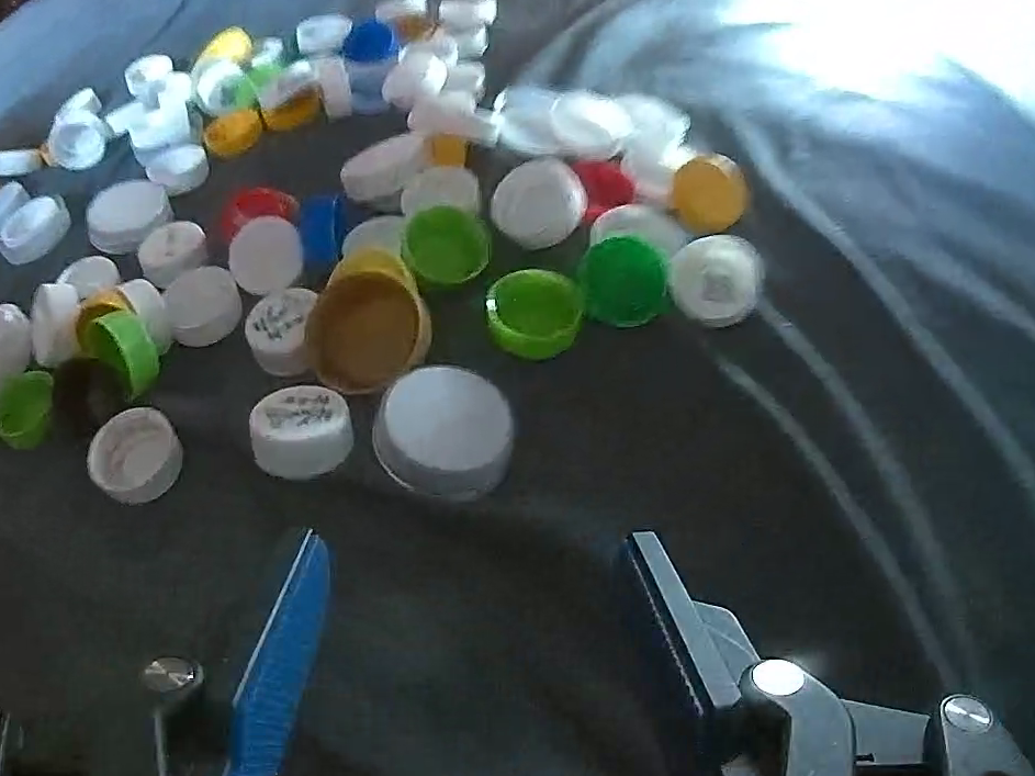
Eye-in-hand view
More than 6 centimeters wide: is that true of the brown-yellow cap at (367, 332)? Nope.
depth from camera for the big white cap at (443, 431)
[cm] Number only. 18.8
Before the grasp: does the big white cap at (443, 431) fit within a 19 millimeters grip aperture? Nope.
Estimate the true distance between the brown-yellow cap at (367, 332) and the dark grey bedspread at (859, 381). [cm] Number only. 16.3
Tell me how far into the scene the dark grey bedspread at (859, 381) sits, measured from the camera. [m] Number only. 0.198
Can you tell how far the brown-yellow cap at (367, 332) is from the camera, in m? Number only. 0.205
